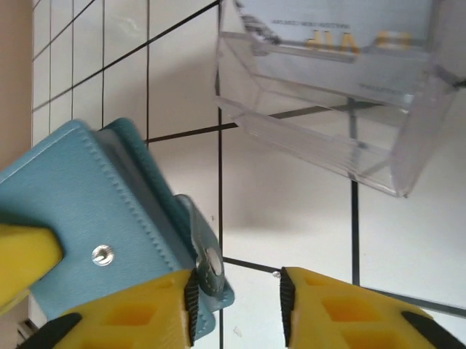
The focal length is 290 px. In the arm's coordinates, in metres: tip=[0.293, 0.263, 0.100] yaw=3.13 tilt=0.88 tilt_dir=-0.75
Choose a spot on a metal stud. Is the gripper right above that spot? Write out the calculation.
Metal stud: pixel (103, 254)
Spot straight below the gripper: (345, 247)
Offset right in the picture ≈ -0.060 m
Offset up in the picture ≈ 0.005 m (measured parallel to the ground, though from here the point appears below the landing spot)
Picture right, in the arm's axes = (cos(yaw), sin(yaw)) = (cos(3.13), sin(3.13)) = (-1.000, 0.012)
Picture up, in the arm's axes = (-sin(yaw), cos(yaw)) = (-0.012, -1.000)
Move = offset right × picture right + offset up × picture up = -0.060 × (-1.000, 0.012) + 0.005 × (-0.012, -1.000) = (0.060, -0.006) m
Goal = tip + move = (0.293, 0.263) + (0.060, -0.006) = (0.353, 0.257) m
Distance to move = √(0.060² + (-0.006)²) = 0.060 m
Lined up (within 0.02 m)? 0.060 ≥ 0.02, so no
